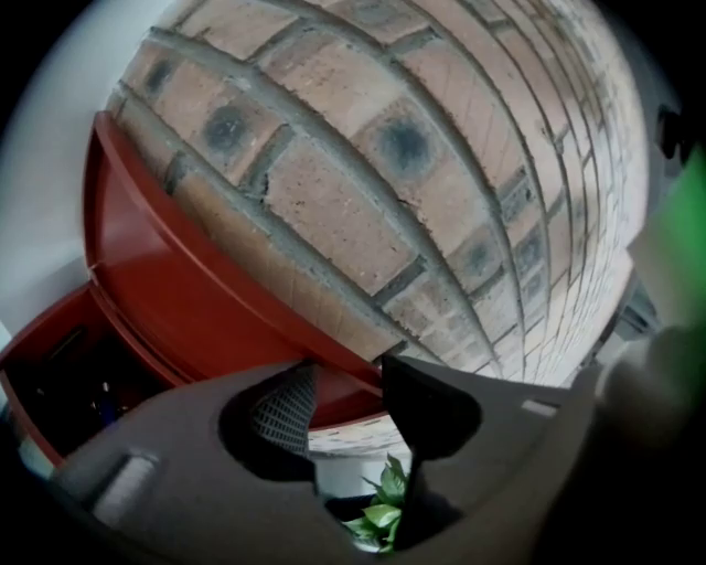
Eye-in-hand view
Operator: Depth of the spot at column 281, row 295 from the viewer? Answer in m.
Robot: approx. 0.122 m
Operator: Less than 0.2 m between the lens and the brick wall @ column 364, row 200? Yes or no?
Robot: yes
